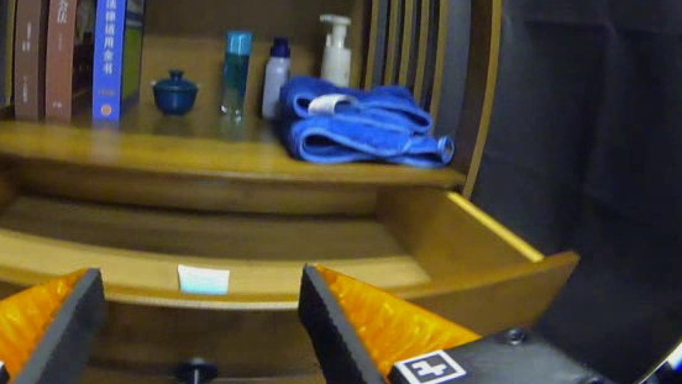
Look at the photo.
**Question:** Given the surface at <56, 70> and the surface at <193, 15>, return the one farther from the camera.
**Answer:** surface at <193, 15>

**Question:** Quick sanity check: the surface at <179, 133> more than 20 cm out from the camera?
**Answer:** Yes

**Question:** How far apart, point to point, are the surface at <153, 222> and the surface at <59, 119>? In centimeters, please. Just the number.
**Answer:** 19.4

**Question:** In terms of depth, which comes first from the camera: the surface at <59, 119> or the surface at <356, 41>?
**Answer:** surface at <59, 119>

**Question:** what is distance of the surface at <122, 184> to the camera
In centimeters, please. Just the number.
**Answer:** 43.2

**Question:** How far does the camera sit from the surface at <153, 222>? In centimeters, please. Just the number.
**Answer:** 42.5

